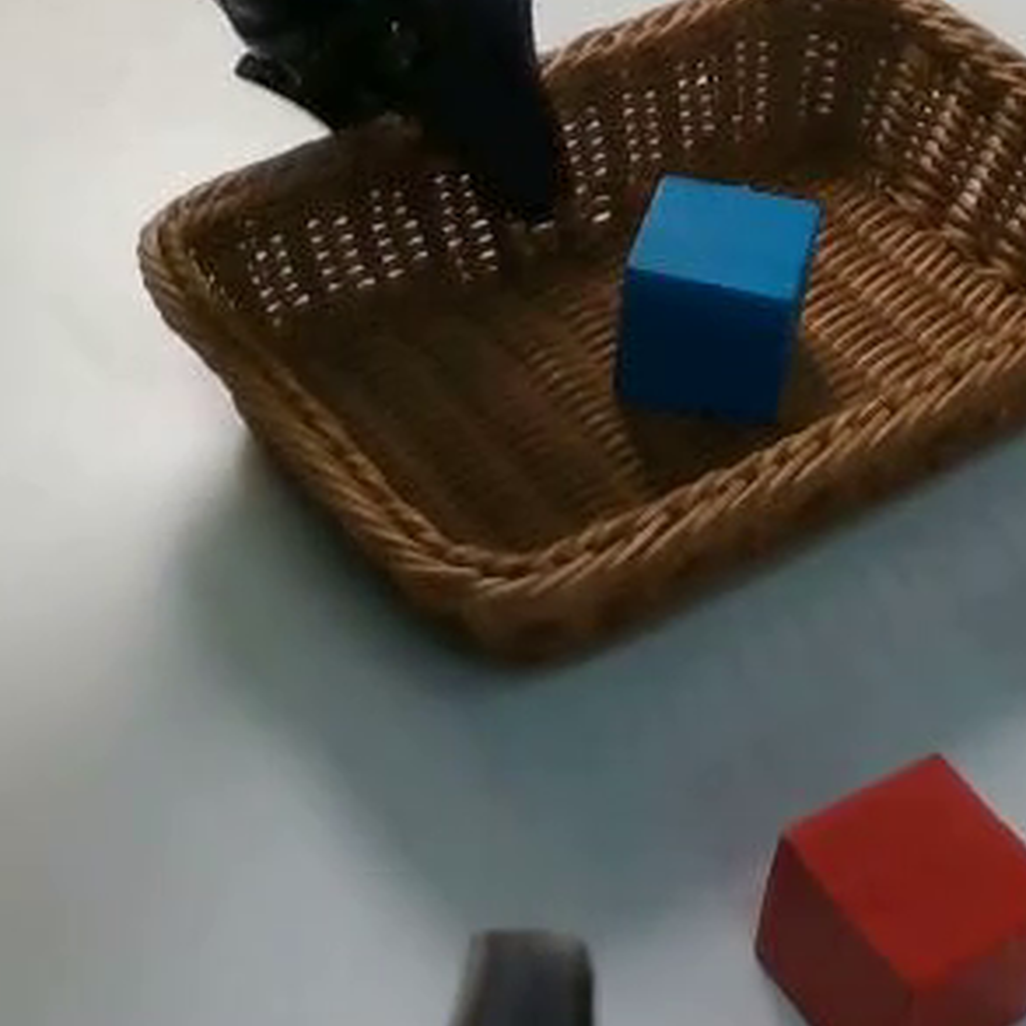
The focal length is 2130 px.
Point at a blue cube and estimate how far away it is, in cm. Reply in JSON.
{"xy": [726, 257], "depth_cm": 62.7}
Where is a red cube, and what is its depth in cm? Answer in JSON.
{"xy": [912, 915], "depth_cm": 48.4}
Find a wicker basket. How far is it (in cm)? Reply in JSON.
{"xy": [414, 344], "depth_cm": 67.8}
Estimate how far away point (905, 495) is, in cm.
65.1
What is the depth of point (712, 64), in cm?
72.6
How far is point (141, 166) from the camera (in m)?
0.758
